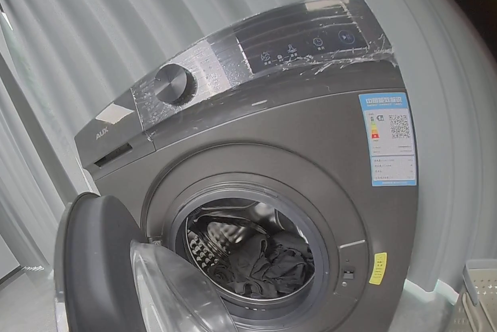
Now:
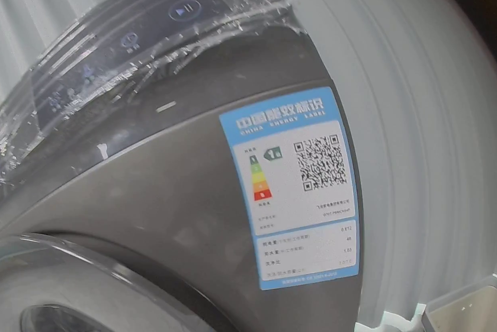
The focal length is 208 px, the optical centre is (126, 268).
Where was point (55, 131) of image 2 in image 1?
[265, 76]
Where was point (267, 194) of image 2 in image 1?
[376, 136]
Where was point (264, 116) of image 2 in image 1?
[377, 100]
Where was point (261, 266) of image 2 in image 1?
[372, 172]
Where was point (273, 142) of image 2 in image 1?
[379, 112]
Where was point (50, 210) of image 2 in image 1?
[245, 125]
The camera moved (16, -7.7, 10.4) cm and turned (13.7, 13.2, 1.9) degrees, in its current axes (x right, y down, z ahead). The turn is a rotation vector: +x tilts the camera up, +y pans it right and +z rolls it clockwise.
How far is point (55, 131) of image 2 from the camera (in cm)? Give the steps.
Match in image 1: (265, 76)
Lens distortion: too large to triangulate
Depth by eye ≈ 13.2 cm
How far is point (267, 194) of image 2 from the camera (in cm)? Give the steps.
Match in image 1: (376, 136)
Lens distortion: too large to triangulate
Depth by eye ≈ 9.6 cm
